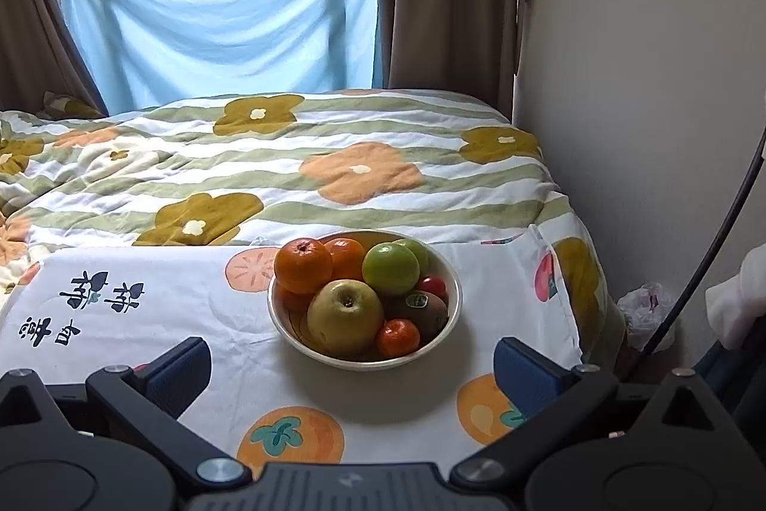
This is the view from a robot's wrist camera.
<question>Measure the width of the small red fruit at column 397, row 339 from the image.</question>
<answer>41 mm</answer>
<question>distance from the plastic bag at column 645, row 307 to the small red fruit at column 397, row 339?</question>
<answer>714 mm</answer>
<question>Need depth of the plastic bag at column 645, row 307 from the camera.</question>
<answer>789 mm</answer>
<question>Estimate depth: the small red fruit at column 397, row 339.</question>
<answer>394 mm</answer>
